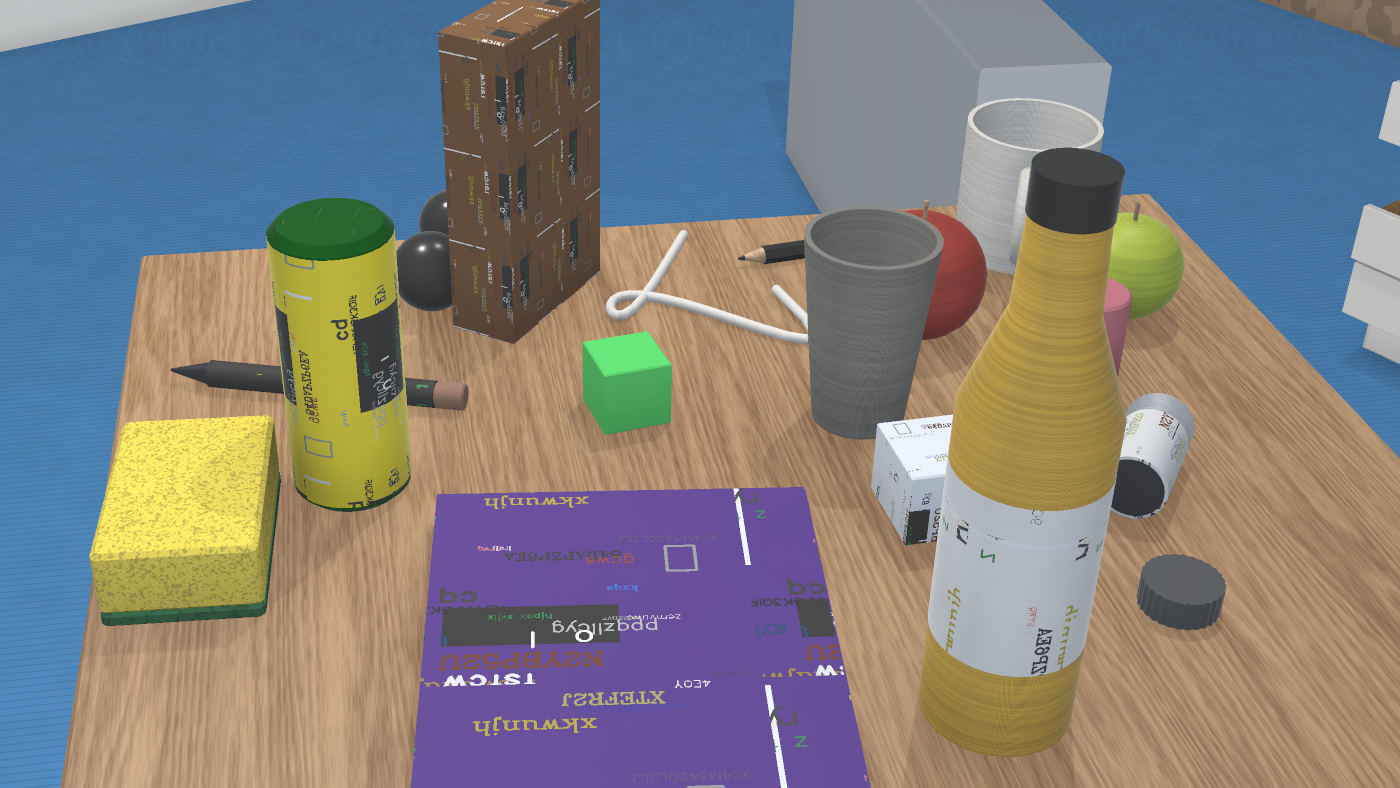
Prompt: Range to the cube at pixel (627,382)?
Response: That's 83.5 cm.

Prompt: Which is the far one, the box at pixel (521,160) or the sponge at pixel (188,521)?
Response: The more distant is the box.

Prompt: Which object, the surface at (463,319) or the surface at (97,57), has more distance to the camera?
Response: The surface at (97,57) is further away.

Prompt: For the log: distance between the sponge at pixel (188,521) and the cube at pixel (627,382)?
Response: 21.8 cm or so.

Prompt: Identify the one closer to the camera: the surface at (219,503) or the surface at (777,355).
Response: Closer: the surface at (219,503)

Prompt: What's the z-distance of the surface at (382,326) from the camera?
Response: Depth: 74.5 cm.

